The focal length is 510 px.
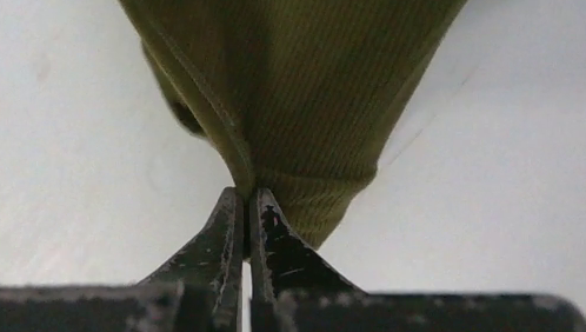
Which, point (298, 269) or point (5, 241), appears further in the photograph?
point (5, 241)

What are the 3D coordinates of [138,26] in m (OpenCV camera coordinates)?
(-0.048, -0.043, 0.150)

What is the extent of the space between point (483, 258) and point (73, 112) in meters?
0.169

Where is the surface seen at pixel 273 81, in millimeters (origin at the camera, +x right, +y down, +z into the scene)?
(-6, -26, 155)

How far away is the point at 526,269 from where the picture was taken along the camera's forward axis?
216 millimetres

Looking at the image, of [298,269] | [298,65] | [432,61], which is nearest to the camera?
[298,269]

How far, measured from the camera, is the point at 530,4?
0.175 m

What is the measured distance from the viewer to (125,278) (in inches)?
7.95

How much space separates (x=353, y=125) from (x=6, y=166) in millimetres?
127

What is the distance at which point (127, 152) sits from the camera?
0.596ft

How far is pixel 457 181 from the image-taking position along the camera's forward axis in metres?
0.199

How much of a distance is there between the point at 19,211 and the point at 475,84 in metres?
0.176

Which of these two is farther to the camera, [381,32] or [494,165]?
[494,165]

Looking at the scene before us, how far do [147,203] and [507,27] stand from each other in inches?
5.65

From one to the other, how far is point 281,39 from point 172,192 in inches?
2.91

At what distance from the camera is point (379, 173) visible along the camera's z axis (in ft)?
0.637

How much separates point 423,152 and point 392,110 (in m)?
0.035

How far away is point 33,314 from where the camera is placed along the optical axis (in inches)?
1.29

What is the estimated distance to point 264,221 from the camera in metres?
0.112

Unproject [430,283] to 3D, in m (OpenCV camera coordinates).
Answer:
(0.056, 0.048, 0.215)

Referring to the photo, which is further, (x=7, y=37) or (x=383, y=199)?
(x=383, y=199)

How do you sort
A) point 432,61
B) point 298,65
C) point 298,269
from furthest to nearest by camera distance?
point 432,61 → point 298,65 → point 298,269

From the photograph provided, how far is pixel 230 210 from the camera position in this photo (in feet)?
0.397
